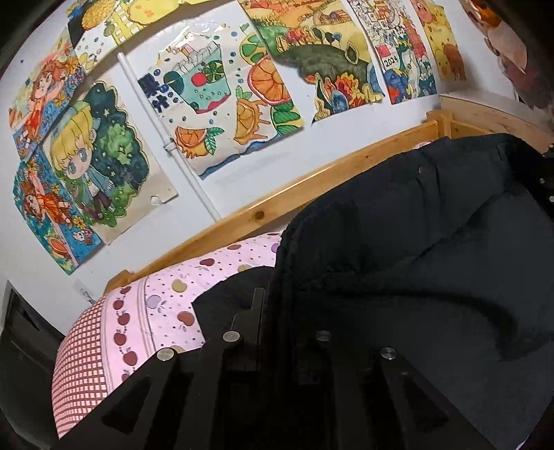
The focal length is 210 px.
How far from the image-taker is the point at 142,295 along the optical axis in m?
0.23

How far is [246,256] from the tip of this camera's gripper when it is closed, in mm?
153

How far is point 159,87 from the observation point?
0.30 m

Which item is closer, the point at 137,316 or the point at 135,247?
the point at 137,316

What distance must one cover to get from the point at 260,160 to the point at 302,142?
0.348 feet

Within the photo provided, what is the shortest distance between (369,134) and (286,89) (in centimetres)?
24.7

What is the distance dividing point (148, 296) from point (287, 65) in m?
0.49

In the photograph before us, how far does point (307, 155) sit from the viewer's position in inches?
18.34

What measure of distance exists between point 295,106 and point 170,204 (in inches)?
13.98

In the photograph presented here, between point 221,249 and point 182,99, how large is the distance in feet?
1.04

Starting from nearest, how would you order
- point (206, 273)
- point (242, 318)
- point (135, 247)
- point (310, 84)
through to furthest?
point (242, 318)
point (206, 273)
point (310, 84)
point (135, 247)

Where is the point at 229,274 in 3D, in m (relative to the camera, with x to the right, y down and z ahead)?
(-0.055, 0.041, 0.259)

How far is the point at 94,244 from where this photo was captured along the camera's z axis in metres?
0.42

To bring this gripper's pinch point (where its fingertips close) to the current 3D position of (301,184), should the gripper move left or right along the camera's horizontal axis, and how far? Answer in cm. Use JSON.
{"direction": "right", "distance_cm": 5.8}

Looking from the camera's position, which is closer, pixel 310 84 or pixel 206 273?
pixel 206 273

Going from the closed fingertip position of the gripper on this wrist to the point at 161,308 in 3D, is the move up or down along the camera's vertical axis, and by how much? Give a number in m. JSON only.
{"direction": "down", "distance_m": 0.044}

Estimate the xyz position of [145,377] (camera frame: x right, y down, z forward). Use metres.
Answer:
(-0.042, 0.044, 0.050)

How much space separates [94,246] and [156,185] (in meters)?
0.26

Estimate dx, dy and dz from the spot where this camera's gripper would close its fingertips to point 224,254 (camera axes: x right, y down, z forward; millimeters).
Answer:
(-66, -16, 153)

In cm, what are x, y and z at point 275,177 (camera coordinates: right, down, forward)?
(0.3, -14.7, 47.6)

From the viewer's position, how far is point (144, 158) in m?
0.37

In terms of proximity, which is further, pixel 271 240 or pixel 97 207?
pixel 97 207

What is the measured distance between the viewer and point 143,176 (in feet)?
1.27

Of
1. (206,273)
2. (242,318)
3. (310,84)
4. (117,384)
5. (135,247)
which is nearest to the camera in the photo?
(242,318)

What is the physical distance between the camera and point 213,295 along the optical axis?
0.21 m

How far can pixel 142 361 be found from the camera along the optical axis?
0.17m

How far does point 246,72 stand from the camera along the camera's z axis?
1.082 feet
